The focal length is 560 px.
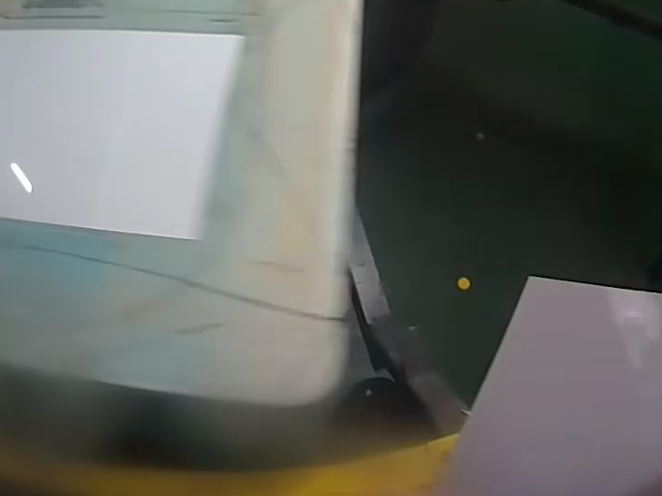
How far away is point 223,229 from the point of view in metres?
0.47

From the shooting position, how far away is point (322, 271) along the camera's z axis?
0.46 meters

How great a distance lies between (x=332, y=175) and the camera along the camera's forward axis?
19.91 inches

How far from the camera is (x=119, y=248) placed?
17.16 inches

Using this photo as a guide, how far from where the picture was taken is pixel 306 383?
416mm

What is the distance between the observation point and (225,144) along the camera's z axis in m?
0.51

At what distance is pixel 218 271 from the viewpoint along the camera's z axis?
450mm
